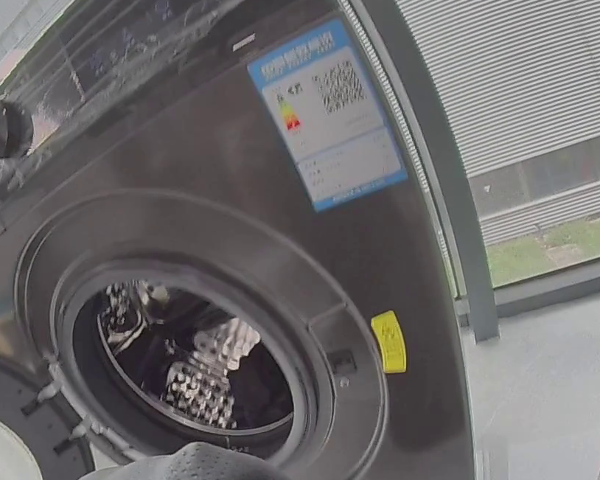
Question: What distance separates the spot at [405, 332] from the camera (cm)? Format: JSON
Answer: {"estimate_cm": 31}

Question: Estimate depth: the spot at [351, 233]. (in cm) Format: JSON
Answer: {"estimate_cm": 29}

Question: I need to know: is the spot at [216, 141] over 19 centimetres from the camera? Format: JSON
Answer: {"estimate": true}

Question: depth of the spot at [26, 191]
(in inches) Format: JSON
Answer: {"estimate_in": 12}

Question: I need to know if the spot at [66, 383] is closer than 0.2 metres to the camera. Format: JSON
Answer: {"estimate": false}

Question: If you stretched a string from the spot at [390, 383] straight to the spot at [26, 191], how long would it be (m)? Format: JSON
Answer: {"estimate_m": 0.39}

